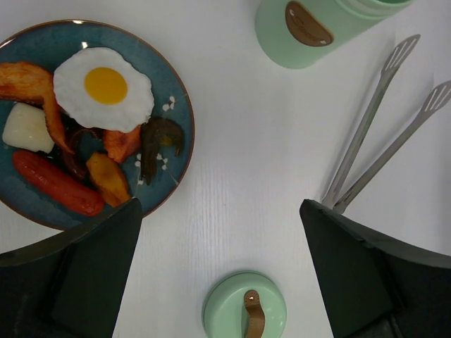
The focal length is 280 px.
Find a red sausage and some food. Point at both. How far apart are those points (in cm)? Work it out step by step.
Red sausage: pixel (51, 181), depth ≈ 26.5 cm
Food: pixel (25, 132), depth ≈ 25.9 cm
Offset in the image plane ≈ 5.1 cm
Depth offset = 26.5 - 25.9 = 0.6 cm
Distance = sqrt(offset in the image plane^2 + depth offset^2) = sqrt(5.1^2 + 0.6^2) = 5.1 cm
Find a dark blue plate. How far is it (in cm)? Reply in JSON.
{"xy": [47, 44], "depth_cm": 26.9}
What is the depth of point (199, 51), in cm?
33.0
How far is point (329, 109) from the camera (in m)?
0.38
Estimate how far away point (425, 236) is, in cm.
42.8
